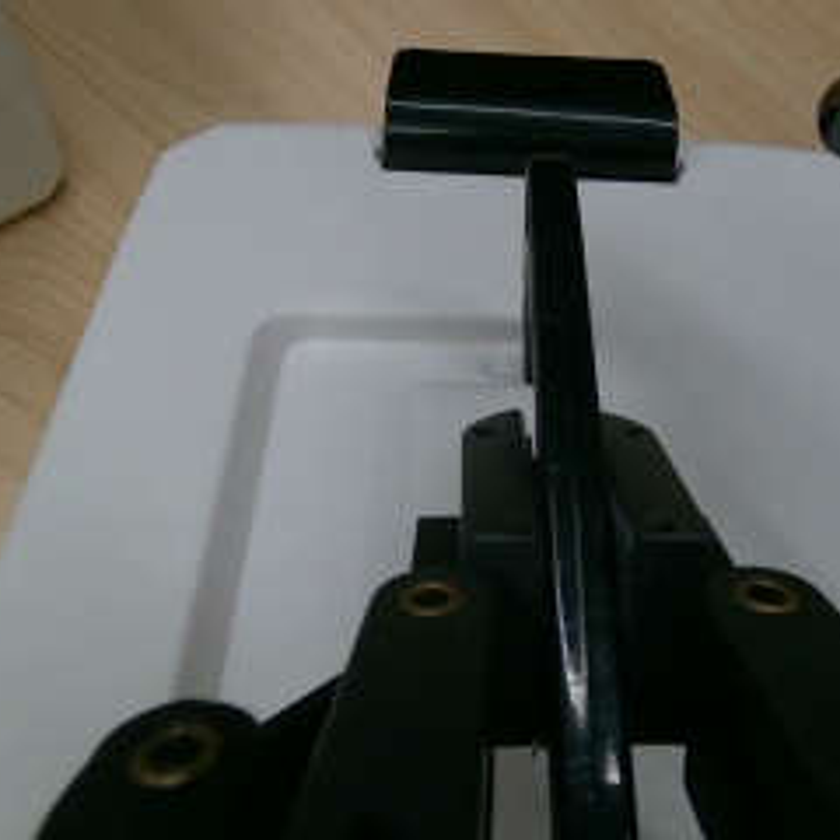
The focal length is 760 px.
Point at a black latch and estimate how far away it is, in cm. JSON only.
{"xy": [530, 106], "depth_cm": 17.4}
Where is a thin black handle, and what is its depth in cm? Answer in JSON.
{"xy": [554, 295], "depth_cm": 9.5}
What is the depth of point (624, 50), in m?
0.261
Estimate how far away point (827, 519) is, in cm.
14.7
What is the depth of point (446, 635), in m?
0.065
